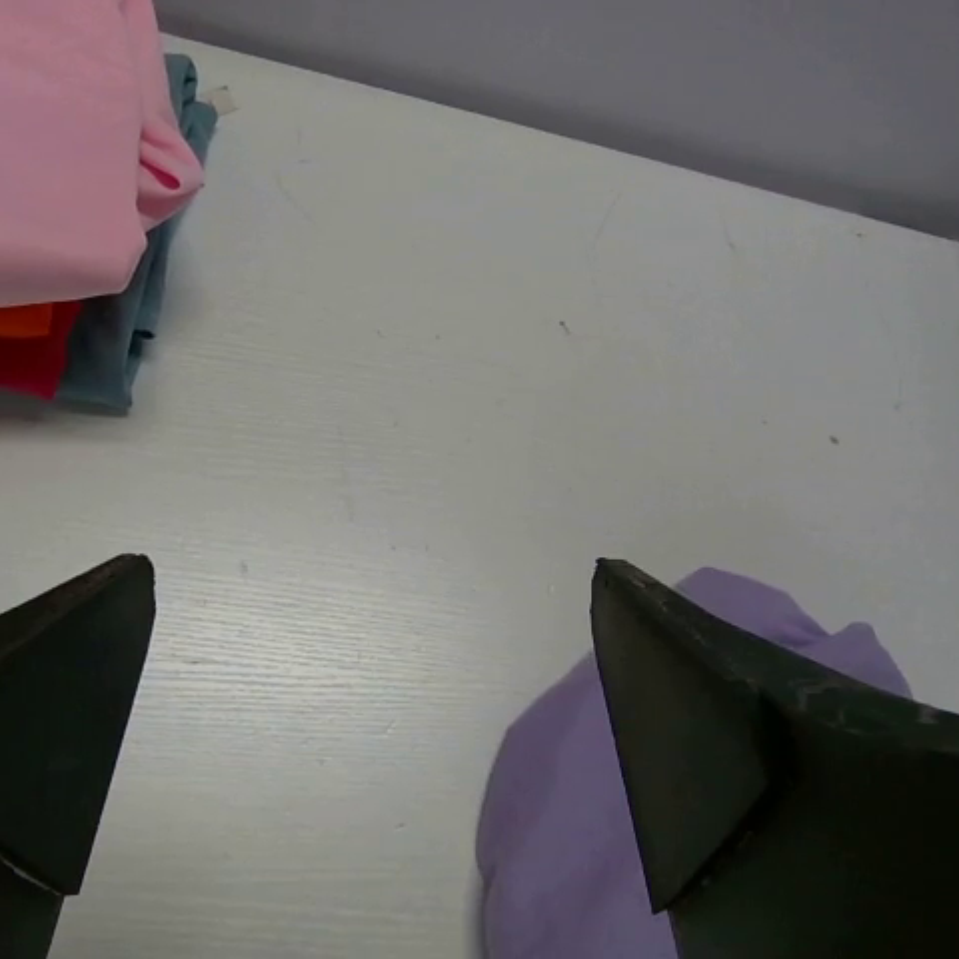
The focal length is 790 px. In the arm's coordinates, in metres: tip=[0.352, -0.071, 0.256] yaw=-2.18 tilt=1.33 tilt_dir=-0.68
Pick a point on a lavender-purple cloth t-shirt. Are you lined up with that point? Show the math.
Lavender-purple cloth t-shirt: at (564, 890)
Where the gripper would land, going straight down: (231, 735)
Gap right in the picture ≈ 0.164 m
Gap up in the picture ≈ -0.065 m
Picture right, in the arm's axes = (cos(yaw), sin(yaw)) = (cos(-2.18), sin(-2.18)) = (-0.572, -0.820)
Picture up, in the arm's axes = (-sin(yaw), cos(yaw)) = (0.820, -0.572)
Move = gap right × picture right + gap up × picture up = 0.164 × (-0.572, -0.820) + (-0.065) × (0.820, -0.572) = (-0.147, -0.097) m
Goal = tip + move = (0.352, -0.071) + (-0.147, -0.097) = (0.205, -0.168) m
Length of the move = √((-0.147)² + (-0.097)²) = 0.176 m
Lined up (within 0.02 m)? 0.176 ≥ 0.02, so no
